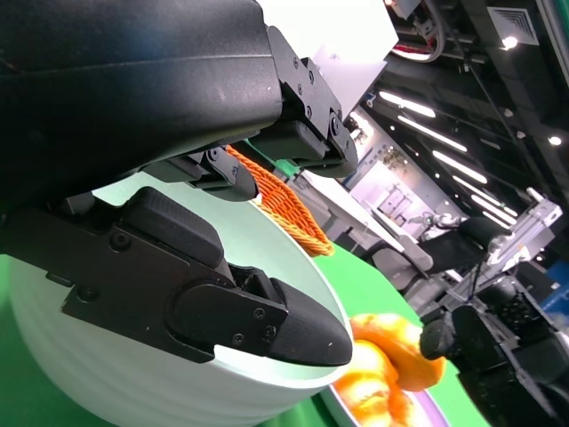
Measured from the camera, the spot at x=380, y=386 is 0.30 metres away.
The additional distance from the camera to the spot at x=398, y=134, beyond the spot at x=354, y=28, is 3.73 metres.
Between the spot at x=424, y=126 and the spot at x=453, y=44, the greater distance from the camera belongs to the spot at x=424, y=126.
The spot at x=492, y=92 has a depth from the camera of 4.41 metres.
